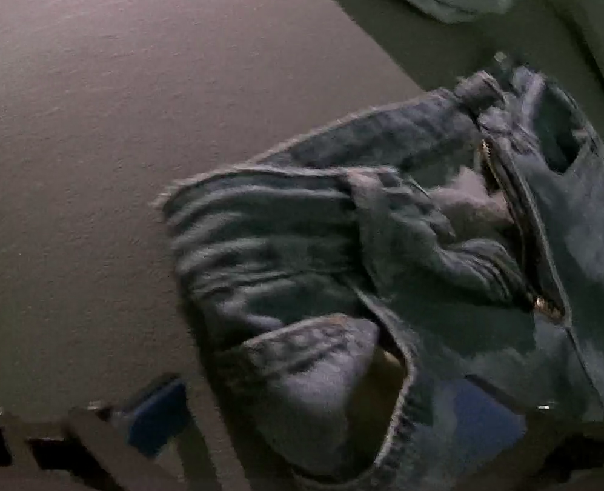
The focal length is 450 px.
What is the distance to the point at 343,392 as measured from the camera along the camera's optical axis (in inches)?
5.10

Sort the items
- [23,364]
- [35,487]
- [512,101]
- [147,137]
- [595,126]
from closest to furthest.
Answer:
[35,487]
[23,364]
[147,137]
[512,101]
[595,126]

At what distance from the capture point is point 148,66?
0.186 meters

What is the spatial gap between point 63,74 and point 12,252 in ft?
0.268

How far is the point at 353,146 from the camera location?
0.211 m

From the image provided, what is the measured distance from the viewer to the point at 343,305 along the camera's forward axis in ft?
0.507

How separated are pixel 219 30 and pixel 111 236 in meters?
0.121

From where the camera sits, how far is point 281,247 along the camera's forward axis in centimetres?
15.3

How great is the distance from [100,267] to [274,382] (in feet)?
0.260

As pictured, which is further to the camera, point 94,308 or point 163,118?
point 163,118

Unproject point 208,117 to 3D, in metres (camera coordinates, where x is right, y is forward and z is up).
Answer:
(-0.042, 0.193, 0.057)

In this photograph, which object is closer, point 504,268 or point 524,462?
point 524,462

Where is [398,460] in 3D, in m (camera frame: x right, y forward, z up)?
(0.031, 0.130, -0.069)

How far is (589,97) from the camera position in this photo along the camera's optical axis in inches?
16.41

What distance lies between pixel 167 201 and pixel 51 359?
71mm

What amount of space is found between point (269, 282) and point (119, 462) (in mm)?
83

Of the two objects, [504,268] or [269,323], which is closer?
[269,323]

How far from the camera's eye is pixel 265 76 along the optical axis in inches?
8.39

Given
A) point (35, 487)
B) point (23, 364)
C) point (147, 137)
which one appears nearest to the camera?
point (35, 487)

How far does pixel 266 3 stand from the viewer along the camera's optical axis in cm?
22.9

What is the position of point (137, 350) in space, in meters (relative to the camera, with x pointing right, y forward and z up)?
(-0.061, 0.154, -0.038)

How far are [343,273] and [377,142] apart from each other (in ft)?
0.280

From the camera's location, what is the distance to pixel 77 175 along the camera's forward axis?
0.526ft
